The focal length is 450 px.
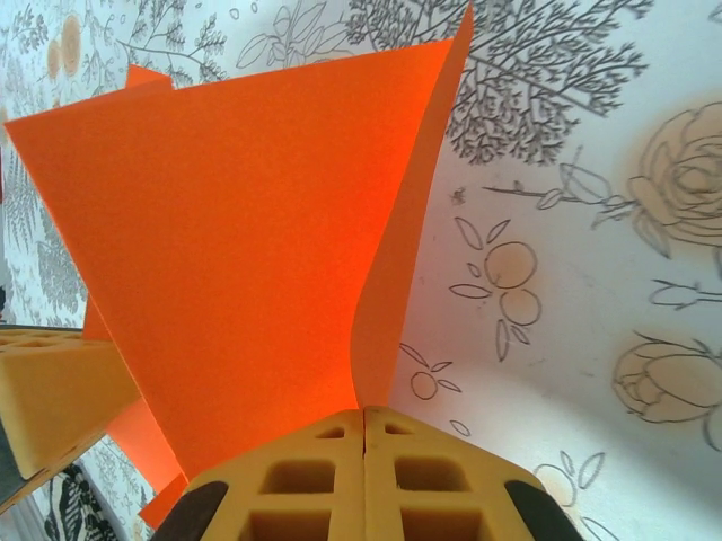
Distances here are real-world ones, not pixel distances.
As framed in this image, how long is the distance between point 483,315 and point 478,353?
0.033ft

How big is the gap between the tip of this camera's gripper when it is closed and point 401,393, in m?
0.038

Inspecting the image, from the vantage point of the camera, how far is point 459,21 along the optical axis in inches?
4.35

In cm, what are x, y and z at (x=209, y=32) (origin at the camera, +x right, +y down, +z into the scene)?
(-6.5, -10.0, 18.6)

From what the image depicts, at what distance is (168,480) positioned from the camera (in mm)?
141

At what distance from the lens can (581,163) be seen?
9.4cm

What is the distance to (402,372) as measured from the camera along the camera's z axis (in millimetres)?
129

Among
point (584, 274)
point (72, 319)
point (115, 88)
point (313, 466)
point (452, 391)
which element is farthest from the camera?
point (72, 319)

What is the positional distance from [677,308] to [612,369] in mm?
18

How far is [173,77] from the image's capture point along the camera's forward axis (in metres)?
0.209

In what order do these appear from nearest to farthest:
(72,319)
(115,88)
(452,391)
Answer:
(452,391), (115,88), (72,319)

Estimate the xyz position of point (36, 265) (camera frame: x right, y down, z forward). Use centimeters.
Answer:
(-29.1, -0.4, 39.4)

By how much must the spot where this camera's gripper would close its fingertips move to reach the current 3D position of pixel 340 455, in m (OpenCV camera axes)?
(-0.004, -0.004, -0.022)

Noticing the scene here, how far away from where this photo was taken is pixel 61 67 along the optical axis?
0.316 metres

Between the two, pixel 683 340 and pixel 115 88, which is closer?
pixel 683 340

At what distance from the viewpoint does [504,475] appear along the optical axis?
65mm

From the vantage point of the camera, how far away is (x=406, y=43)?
12.1cm

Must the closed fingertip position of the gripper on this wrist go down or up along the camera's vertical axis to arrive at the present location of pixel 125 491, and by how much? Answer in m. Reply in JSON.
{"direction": "down", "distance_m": 0.108}

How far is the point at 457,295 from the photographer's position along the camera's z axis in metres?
0.116

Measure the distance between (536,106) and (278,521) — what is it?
0.096 metres

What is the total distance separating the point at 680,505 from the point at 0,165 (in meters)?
0.606

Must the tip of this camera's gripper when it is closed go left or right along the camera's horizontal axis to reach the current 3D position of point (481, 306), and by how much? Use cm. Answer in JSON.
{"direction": "right", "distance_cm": 2.9}

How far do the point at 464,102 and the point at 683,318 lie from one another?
68 mm

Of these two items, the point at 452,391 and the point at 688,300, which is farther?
the point at 452,391

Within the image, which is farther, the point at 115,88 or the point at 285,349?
the point at 115,88

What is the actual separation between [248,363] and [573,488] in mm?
79

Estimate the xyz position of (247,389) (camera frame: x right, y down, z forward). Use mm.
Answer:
(-28, 29, 107)
